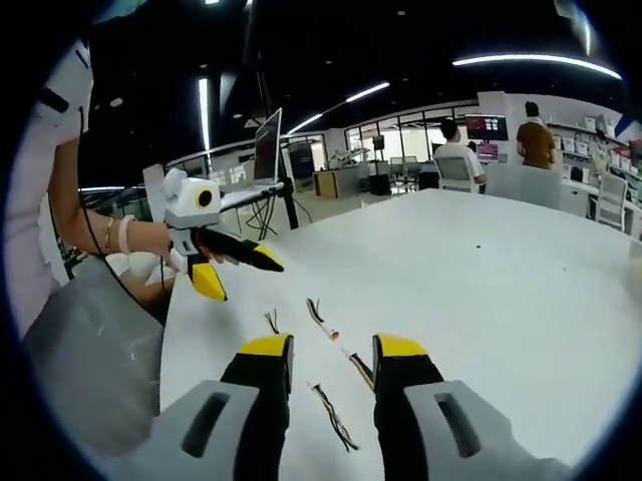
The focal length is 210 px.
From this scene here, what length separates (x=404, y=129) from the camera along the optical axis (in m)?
4.857

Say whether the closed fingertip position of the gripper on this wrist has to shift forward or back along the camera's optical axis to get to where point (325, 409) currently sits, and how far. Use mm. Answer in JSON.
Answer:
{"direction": "forward", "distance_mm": 24}

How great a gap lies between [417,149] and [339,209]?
290.3 cm

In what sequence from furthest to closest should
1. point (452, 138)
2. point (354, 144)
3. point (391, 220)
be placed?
point (354, 144) > point (452, 138) > point (391, 220)

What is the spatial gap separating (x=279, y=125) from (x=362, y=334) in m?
0.599

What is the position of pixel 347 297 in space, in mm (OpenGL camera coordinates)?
(31, -80, -315)

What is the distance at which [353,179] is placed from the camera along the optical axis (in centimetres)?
501.4

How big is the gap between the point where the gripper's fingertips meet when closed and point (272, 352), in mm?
56

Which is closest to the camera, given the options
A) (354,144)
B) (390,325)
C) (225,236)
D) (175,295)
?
(390,325)

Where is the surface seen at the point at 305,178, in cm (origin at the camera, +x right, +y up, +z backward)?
(-58.7, 176.5, -552.7)

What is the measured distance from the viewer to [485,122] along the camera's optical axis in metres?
1.869

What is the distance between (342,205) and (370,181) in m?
1.135

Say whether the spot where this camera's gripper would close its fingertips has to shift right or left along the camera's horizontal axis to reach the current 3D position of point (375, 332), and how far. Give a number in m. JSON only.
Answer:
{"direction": "right", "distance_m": 0.047}

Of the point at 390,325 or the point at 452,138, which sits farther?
the point at 452,138

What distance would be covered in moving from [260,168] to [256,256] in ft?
1.976

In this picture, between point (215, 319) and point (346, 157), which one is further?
point (346, 157)

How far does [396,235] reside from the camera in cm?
50.4

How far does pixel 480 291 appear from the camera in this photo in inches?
9.91

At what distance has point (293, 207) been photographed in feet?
2.724

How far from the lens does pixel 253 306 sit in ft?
1.071

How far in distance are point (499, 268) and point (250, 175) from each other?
227.47 inches

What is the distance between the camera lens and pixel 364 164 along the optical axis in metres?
5.045

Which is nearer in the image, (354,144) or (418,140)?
(418,140)

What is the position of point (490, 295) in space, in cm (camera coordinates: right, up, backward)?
(23.8, -7.5, -23.8)

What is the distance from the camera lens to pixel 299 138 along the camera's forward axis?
5.277 metres

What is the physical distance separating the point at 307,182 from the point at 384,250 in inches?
213.39

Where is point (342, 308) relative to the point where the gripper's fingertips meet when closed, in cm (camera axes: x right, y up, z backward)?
(1.0, -3.5, -16.3)
